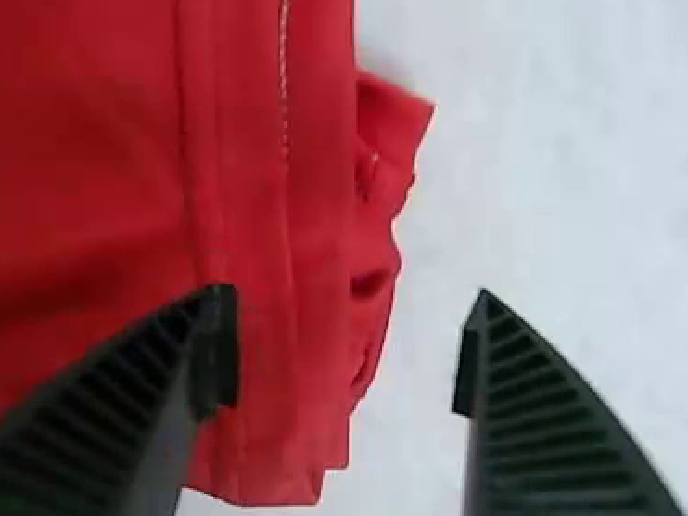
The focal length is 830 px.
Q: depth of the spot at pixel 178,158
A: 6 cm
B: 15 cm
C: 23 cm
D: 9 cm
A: B
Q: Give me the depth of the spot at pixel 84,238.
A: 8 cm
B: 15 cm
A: B
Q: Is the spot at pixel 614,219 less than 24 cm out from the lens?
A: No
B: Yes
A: B
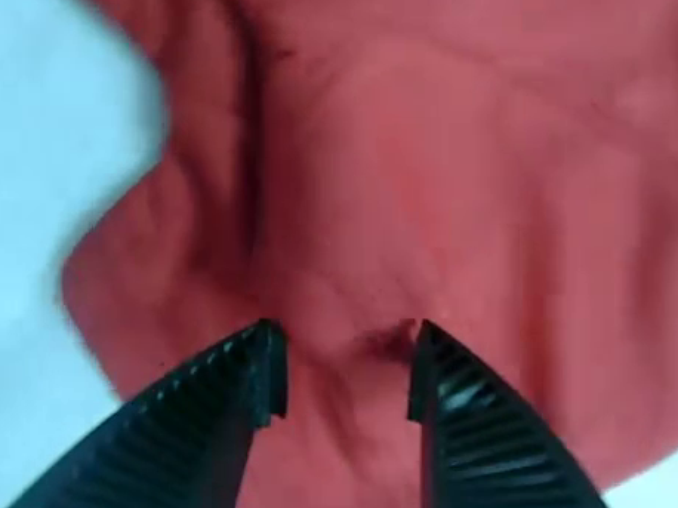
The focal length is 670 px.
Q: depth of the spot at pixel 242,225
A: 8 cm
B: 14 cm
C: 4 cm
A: B
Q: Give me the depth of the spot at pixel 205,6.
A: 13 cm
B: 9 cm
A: A
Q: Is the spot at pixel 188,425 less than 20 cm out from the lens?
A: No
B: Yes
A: B
